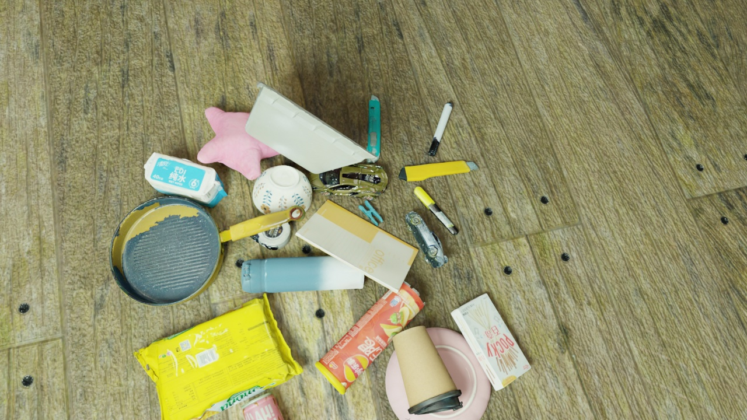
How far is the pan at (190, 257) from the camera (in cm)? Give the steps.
Edges: (161, 305), (295, 206)
Real size parallel to the image plane ≈ 29.2 cm
Size in the image = √((295 - 161)² + (305 - 206)²) = 167 px
Focal length ≈ 540 px
Depth = focal length × real size / size in the image = 540 × 29.2 / 167 = 94.4 cm
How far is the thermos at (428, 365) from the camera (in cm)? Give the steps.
Edges: (417, 326), (437, 412)
Real size parallel to the image plane ≈ 14.7 cm
Size in the image = √((437 - 417)² + (412 - 326)²) = 88 px
Depth = focal length × real size / size in the image = 540 × 14.7 / 88 = 90.2 cm
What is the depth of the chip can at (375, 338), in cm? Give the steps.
Edges: (328, 380), (417, 291)
Real size parallel to the image plane ≈ 22.4 cm
Size in the image = √((417 - 328)² + (380 - 291)²) = 126 px
Depth = focal length × real size / size in the image = 540 × 22.4 / 126 = 96.0 cm
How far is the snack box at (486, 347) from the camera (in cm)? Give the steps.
Edges: (468, 301), (514, 380)
Real size parallel to the image plane ≈ 16.5 cm
Size in the image = √((514 - 468)² + (380 - 301)²) = 91 px
Depth = focal length × real size / size in the image = 540 × 16.5 / 91 = 97.9 cm
